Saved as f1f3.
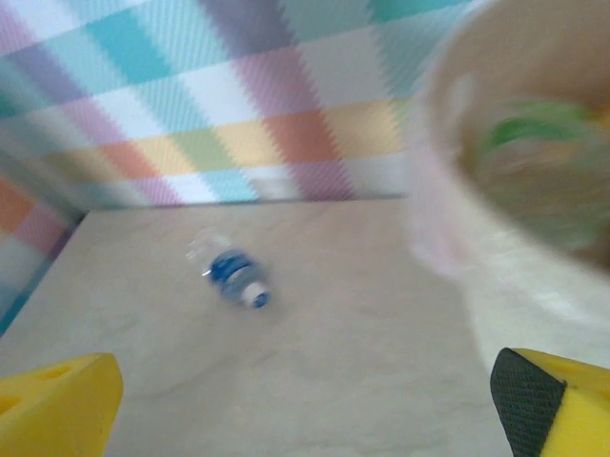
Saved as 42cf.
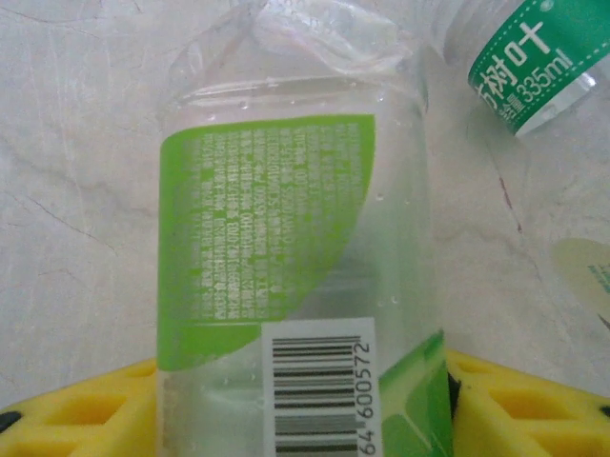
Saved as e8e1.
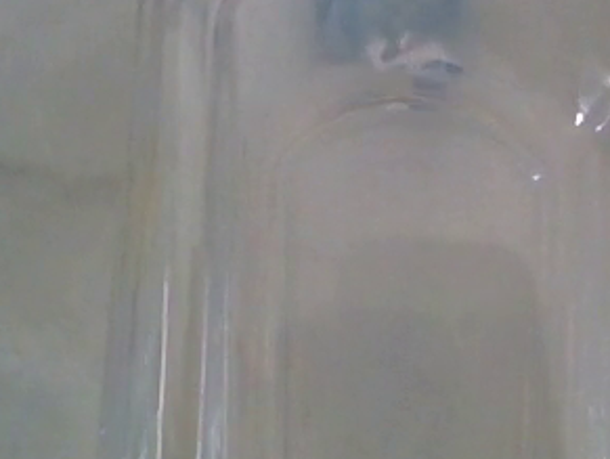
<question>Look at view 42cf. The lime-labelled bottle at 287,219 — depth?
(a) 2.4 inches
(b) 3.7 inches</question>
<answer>a</answer>
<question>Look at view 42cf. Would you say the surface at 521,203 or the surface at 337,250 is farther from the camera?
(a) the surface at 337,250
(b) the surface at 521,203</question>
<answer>b</answer>
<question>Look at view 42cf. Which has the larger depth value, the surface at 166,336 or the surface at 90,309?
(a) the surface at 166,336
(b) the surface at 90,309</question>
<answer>b</answer>
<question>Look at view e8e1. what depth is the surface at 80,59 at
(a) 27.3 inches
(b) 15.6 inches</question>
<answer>b</answer>
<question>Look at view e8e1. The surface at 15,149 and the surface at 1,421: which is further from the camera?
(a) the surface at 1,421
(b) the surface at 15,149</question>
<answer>b</answer>
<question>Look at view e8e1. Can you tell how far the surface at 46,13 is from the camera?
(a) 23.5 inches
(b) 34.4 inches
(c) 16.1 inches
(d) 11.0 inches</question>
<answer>c</answer>
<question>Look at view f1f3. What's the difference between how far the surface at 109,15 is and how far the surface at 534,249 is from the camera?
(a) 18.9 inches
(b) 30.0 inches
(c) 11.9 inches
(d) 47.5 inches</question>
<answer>c</answer>
